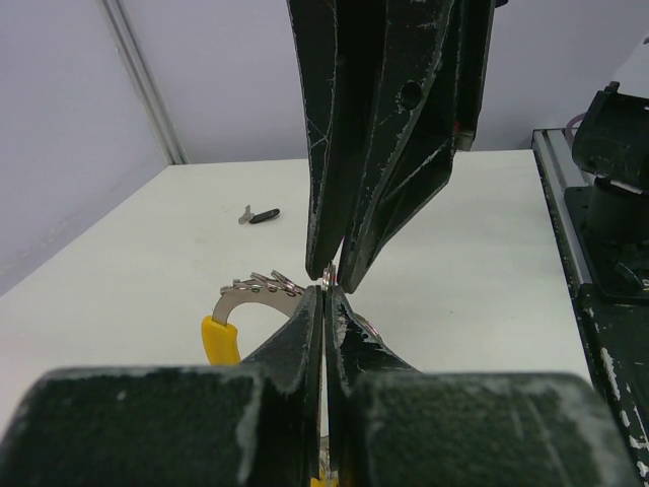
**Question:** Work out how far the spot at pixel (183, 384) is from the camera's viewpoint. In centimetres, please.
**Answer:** 3.3 centimeters

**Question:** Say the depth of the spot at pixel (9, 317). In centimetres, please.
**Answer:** 49.5 centimeters

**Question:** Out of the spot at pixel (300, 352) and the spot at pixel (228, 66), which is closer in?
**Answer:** The spot at pixel (300, 352)

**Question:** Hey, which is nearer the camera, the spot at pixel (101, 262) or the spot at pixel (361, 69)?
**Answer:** The spot at pixel (361, 69)

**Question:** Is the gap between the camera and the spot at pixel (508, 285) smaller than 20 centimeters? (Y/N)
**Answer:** N

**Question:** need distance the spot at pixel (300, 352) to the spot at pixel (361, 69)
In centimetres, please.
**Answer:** 11.4 centimeters

